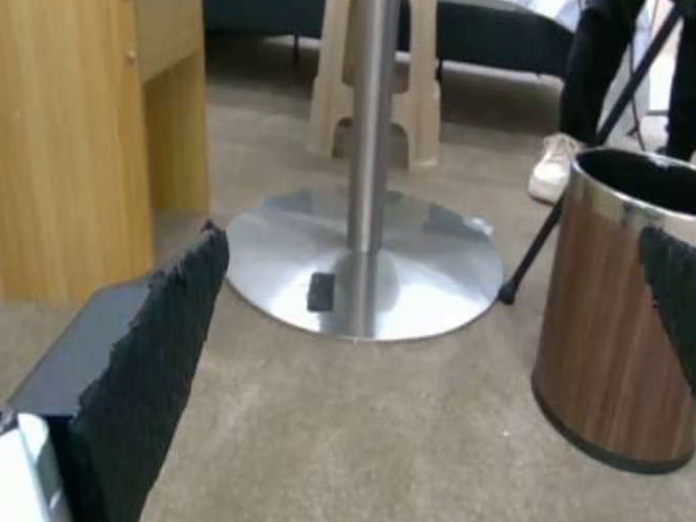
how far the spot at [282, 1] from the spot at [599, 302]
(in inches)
64.6 inches.
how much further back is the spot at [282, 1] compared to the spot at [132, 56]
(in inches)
47.9 inches.
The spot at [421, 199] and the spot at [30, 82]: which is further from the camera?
The spot at [421, 199].
